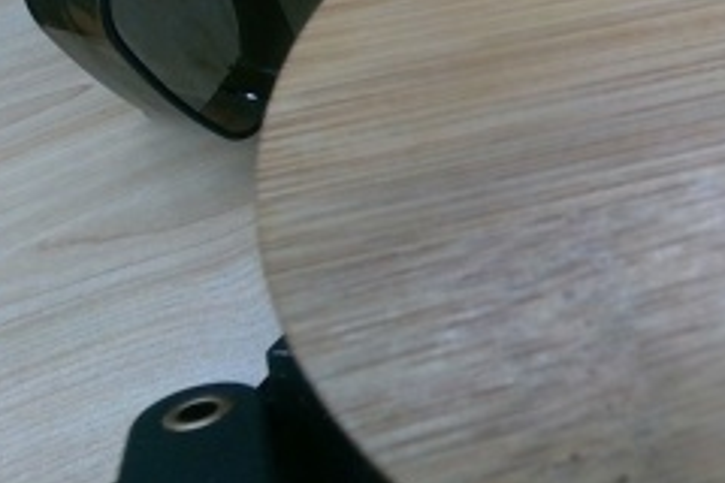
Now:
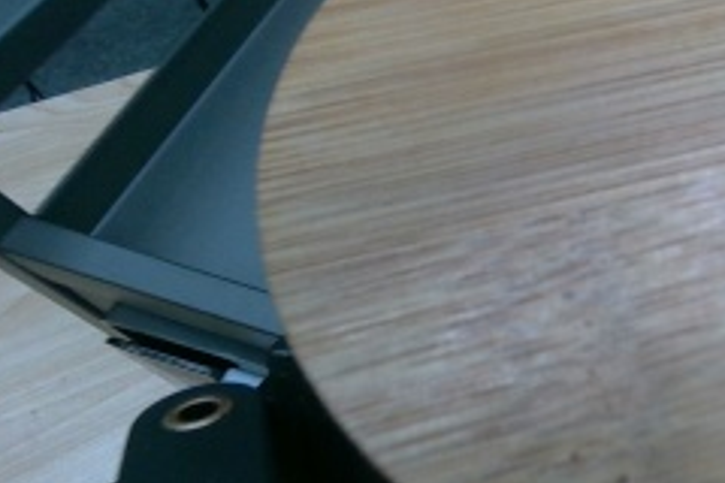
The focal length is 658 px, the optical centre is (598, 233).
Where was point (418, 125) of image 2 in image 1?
moved
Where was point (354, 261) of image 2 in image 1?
moved
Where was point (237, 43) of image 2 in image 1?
out of view
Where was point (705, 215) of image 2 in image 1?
moved
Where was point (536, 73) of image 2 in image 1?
moved
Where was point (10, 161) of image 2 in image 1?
out of view
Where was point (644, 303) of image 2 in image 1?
moved
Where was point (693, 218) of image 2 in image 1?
moved
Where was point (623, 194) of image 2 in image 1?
moved
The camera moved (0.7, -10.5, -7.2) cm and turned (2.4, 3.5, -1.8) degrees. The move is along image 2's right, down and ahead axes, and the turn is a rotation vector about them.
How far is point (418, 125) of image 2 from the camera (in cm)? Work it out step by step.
In image 1: it moved, so can't triangulate
Depth ~ 6.0 cm
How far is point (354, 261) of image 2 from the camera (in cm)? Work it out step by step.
In image 1: it moved, so can't triangulate
Depth ~ 5.5 cm
